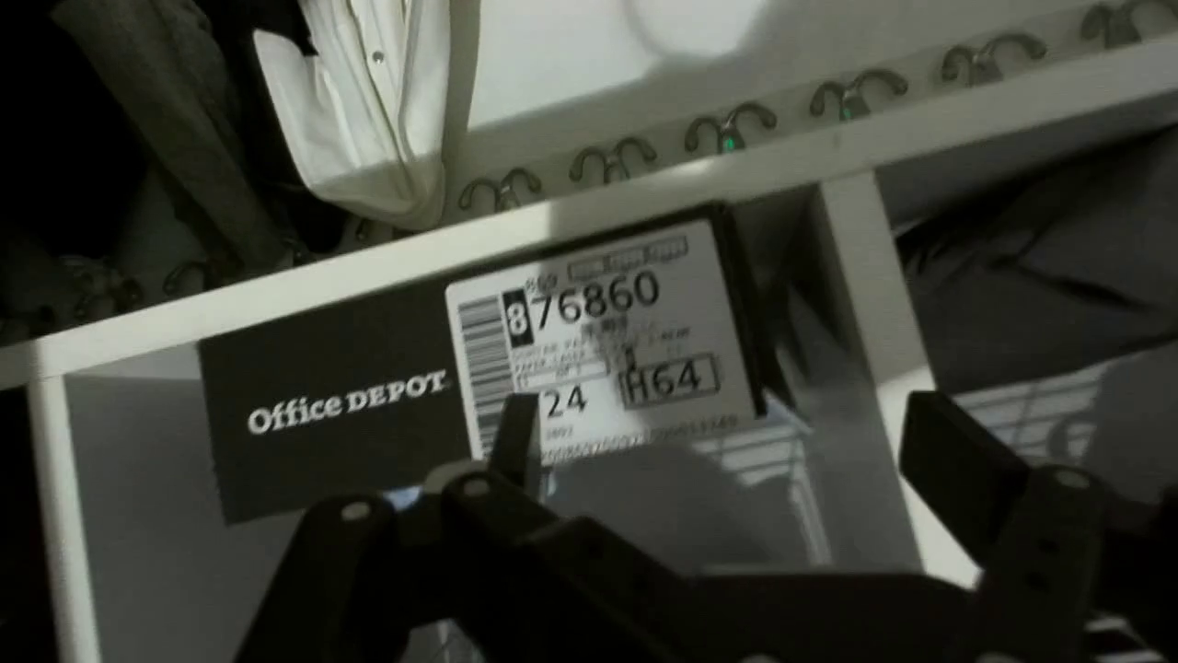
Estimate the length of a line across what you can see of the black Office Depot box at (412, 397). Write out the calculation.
Actual size: about 21.9 cm
Edges: (213, 450), (754, 308)
Apparent size = sqrt((754 - 213)^2 + (450 - 308)^2) = 559 px
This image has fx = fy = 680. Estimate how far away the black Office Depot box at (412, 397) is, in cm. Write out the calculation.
Distance from the camera = focal length * actual size / apparent size = 680 * 21.9 / 559 = 26.6 cm
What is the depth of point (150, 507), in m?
0.32
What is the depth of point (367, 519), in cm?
10.4
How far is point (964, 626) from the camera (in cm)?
7.5
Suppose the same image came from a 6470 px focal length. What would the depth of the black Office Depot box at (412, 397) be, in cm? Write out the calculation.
Distance from the camera = focal length * actual size / apparent size = 6470 * 21.9 / 559 = 253.5 cm
